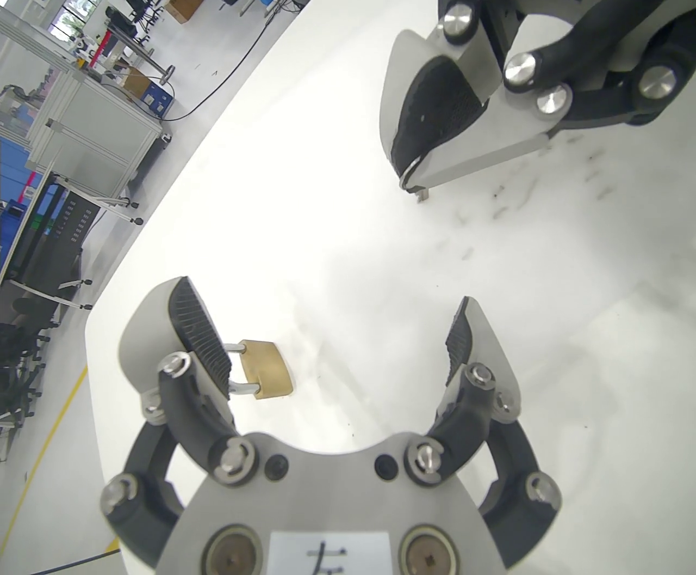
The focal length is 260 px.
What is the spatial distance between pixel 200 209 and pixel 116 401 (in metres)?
0.276

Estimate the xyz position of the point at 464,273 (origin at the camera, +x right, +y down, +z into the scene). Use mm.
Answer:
(78, -9, 160)

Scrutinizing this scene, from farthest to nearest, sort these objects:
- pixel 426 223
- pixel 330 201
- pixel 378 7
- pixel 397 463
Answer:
pixel 378 7 > pixel 330 201 > pixel 426 223 > pixel 397 463

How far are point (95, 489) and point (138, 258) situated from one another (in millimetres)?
2478

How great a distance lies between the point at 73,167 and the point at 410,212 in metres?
3.380

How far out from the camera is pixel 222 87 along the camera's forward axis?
2.313m

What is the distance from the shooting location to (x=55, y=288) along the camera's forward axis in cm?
231.4

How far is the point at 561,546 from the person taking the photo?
0.108 metres

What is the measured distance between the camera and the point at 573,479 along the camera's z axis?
113mm

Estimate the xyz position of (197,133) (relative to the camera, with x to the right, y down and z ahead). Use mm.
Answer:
(-1281, -1397, 2288)

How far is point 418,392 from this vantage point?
0.516ft

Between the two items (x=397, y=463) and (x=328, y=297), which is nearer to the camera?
(x=397, y=463)

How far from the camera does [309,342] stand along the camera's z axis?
205mm

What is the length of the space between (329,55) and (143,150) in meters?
3.114

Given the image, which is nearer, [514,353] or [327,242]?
[514,353]

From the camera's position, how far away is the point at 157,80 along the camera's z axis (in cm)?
366.3

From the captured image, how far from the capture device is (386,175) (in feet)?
0.678
